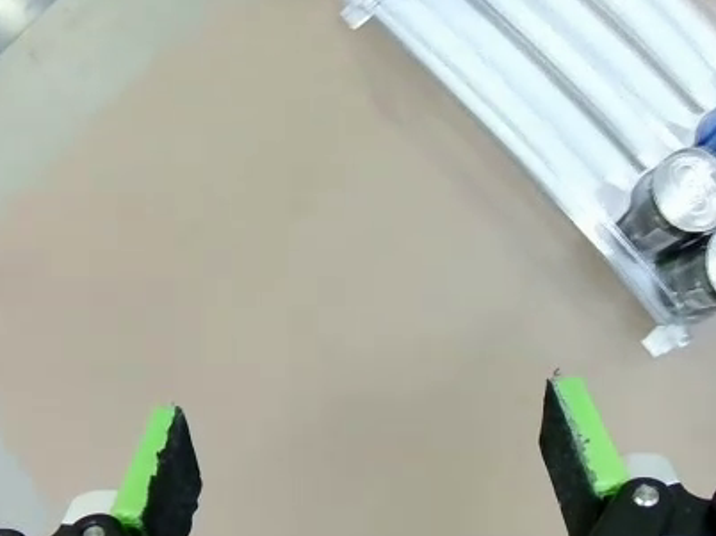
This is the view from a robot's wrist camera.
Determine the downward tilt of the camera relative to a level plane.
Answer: 80 deg
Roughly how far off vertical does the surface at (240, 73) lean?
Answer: 90 deg
